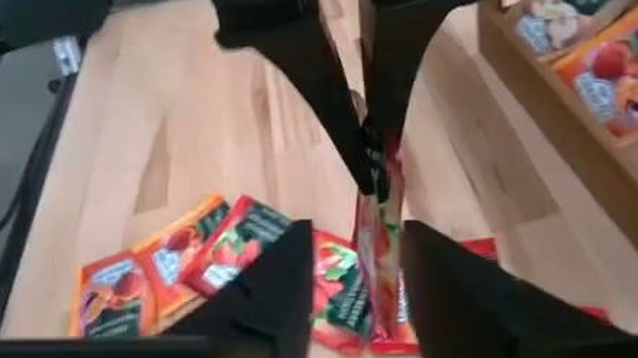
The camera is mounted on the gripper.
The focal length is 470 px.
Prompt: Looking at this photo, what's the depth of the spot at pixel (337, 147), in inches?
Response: It's about 6.2 in away.

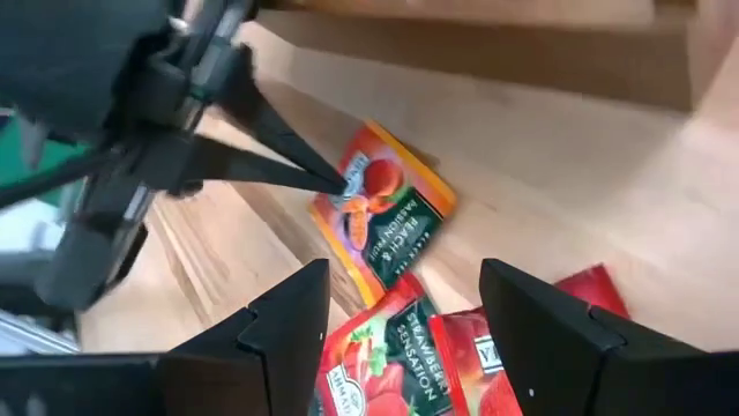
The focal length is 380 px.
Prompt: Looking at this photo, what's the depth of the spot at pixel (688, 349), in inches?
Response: It's about 2.3 in away.

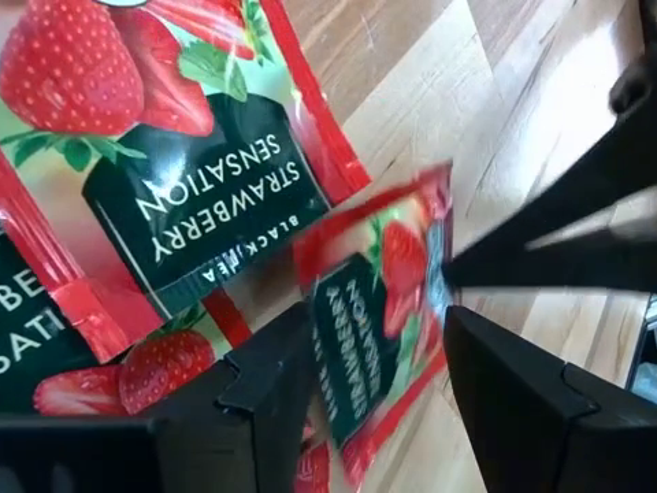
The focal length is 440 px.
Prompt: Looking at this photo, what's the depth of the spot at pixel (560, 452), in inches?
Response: It's about 2.3 in away.

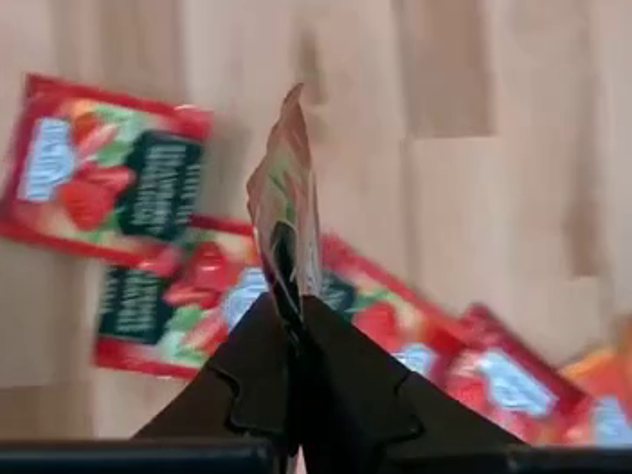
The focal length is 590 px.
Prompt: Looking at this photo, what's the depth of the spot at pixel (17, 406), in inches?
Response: It's about 8.4 in away.

